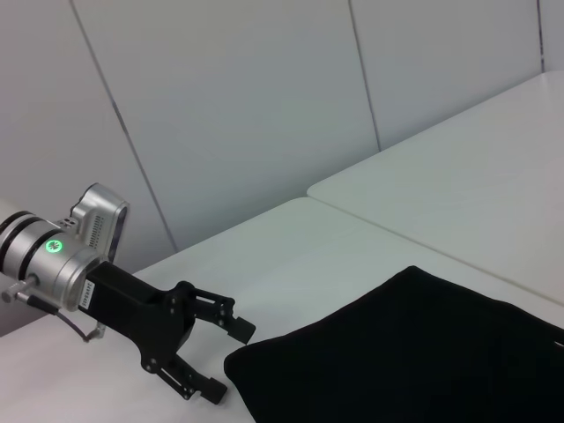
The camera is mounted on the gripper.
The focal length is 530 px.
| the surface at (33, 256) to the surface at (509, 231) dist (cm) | 47.9 |
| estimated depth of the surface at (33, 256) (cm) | 44.3 |
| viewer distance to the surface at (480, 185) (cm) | 71.3 |
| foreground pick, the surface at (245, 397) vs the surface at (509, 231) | surface at (245, 397) |
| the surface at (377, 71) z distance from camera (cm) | 91.1 |
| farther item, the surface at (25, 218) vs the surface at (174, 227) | surface at (174, 227) |
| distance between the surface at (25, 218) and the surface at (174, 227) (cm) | 40.4 |
